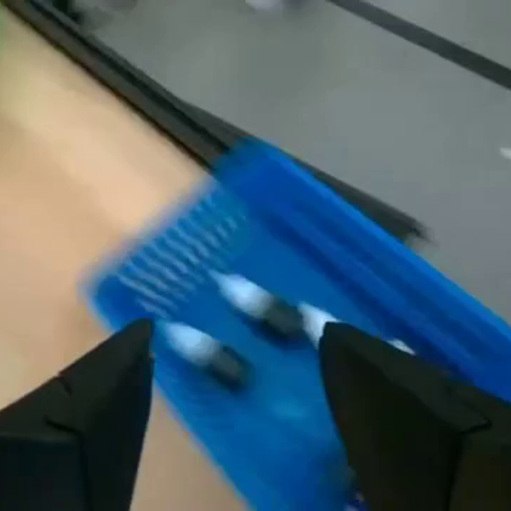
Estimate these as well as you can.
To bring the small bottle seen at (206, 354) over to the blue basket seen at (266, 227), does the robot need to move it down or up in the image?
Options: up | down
up
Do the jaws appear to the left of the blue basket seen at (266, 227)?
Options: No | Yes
Yes
